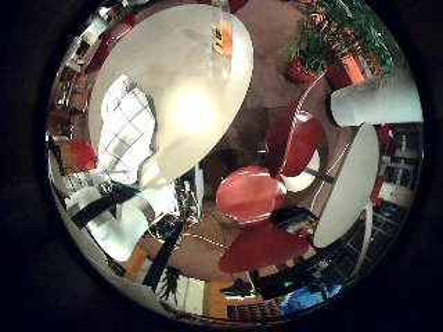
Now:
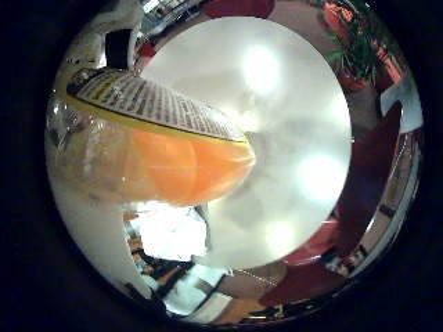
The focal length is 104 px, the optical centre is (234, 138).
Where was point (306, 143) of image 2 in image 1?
[220, 67]
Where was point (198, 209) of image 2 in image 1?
[151, 111]
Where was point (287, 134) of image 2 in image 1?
[210, 63]
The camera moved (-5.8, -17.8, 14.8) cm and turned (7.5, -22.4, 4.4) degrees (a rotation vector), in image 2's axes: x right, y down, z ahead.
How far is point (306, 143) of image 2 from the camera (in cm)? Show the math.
Match in image 1: (220, 67)
Lens distortion: too large to triangulate
Estimated depth ≈ 14.2 cm
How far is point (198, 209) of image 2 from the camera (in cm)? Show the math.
Match in image 1: (151, 111)
Lens distortion: too large to triangulate
Estimated depth ≈ 18.9 cm
